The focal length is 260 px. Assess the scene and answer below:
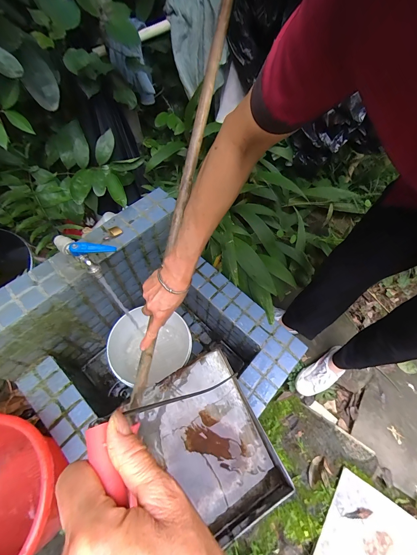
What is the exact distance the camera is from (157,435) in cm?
63.5

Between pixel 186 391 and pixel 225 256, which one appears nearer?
pixel 186 391

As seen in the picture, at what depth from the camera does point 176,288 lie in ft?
1.409

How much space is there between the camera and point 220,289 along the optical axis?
0.814 meters

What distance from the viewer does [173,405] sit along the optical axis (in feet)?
2.168

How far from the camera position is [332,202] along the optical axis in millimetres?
905

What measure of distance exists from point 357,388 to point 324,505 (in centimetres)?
37.6

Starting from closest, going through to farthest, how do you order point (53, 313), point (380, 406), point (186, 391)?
point (53, 313) < point (186, 391) < point (380, 406)

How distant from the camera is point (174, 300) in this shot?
442 millimetres

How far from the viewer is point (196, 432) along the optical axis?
0.640 m

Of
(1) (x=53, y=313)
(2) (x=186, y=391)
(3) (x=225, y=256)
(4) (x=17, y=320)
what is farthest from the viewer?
(3) (x=225, y=256)

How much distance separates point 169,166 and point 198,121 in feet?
1.505

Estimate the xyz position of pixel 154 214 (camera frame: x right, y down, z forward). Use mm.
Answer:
(-144, -170, 694)

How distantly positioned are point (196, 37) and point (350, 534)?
142.2 centimetres

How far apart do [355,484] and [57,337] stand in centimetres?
100.8

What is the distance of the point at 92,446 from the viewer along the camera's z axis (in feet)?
0.513

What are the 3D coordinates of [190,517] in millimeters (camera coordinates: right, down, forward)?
(-9, 120, 135)

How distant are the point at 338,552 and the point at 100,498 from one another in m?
1.025

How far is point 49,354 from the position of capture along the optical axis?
0.729m

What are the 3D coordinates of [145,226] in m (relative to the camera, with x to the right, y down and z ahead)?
(-0.164, -0.132, 0.675)

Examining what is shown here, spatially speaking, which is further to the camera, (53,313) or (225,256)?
(225,256)

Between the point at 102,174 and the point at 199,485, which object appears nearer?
the point at 199,485

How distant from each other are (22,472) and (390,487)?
3.566ft
